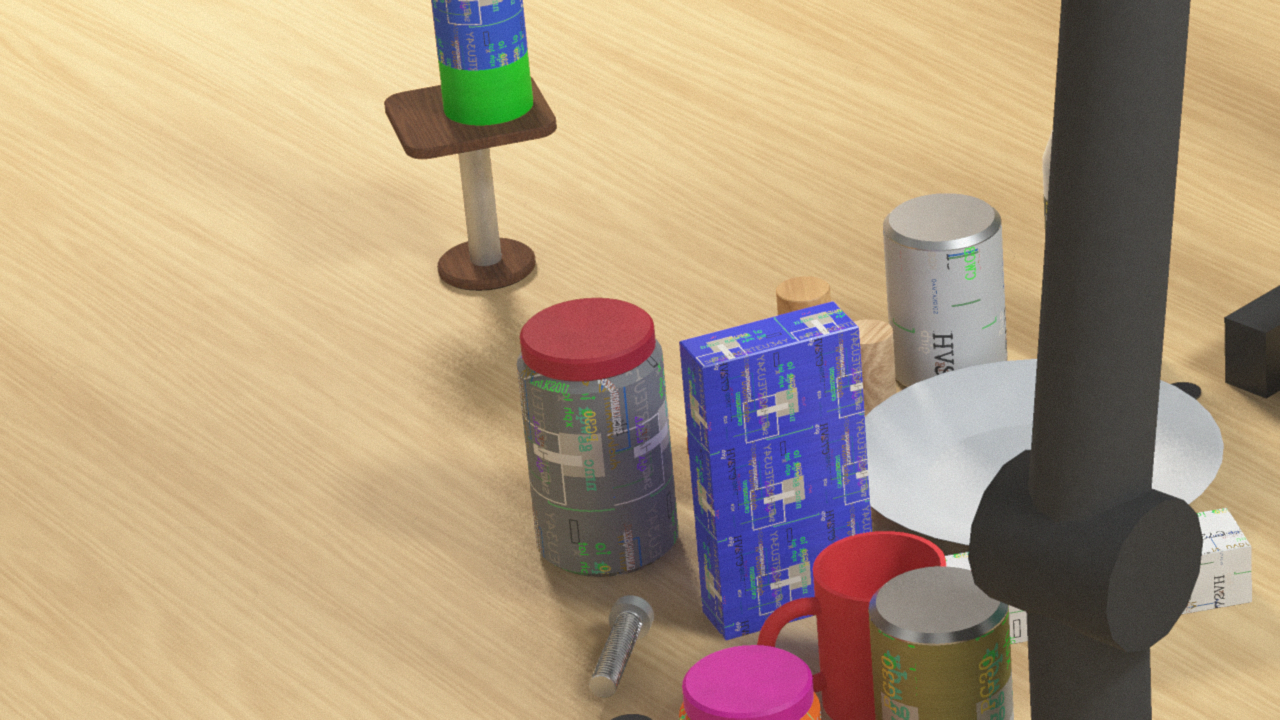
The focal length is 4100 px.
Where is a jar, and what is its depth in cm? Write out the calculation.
Pixel: (597, 437)
Edges: (583, 298), (611, 575)
Apparent size = sqrt((611 - 583)^2 + (575 - 298)^2) = 278 px
Physical size: about 16.4 cm
Depth = focal length * physical size / apparent size = 4100 * 16.4 / 278 = 241.9 cm
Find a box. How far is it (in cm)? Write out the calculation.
Pixel: (773, 458)
Edges: (691, 478), (867, 463)
Apparent size = sqrt((867 - 691)^2 + (478 - 463)^2) = 177 px
Physical size: about 10.1 cm
Depth = focal length * physical size / apparent size = 4100 * 10.1 / 177 = 234.0 cm
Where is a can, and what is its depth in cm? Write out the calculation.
Pixel: (944, 285)
Edges: (940, 193), (950, 371)
Apparent size = sqrt((950 - 940)^2 + (371 - 193)^2) = 178 px
Physical size: about 11.2 cm
Depth = focal length * physical size / apparent size = 4100 * 11.2 / 178 = 258.0 cm
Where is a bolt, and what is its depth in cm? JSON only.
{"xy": [620, 643], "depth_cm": 232.7}
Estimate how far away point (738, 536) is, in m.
2.327
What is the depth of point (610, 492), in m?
2.394
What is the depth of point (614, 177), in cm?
289.7
